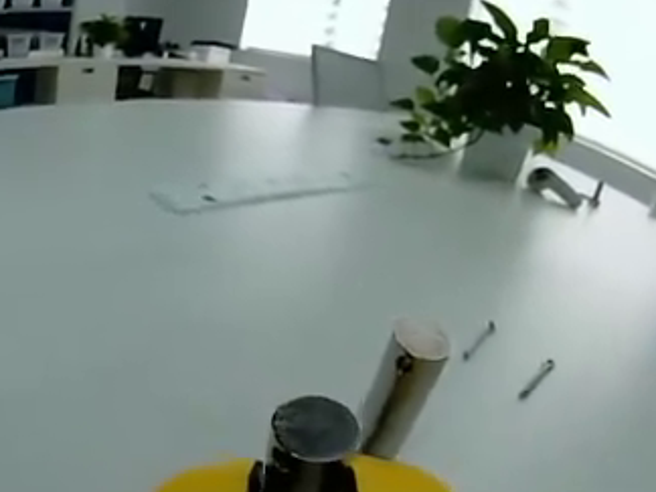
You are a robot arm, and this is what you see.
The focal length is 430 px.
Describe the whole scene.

A wide white table fills most of the view, with a leafy green potted plant near its far right side and two small, thin metal pieces lying closer to the camera. Two cylindrical parts and a yellow rounded shape are at the bottom edge. Behind the table are bright windows, a chair and a counter with assorted items on it.

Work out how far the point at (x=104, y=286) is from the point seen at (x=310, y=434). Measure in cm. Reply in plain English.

Roughly 18 centimetres.

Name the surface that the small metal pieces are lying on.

A smooth white table

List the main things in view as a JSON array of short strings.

["potted plant", "white table", "two small metal pieces", "pale cylinder", "dark-topped cylinder", "yellow rounded part", "flat whitish strip", "chair", "windows", "background counter"]

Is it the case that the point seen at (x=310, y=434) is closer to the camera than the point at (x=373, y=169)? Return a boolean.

true

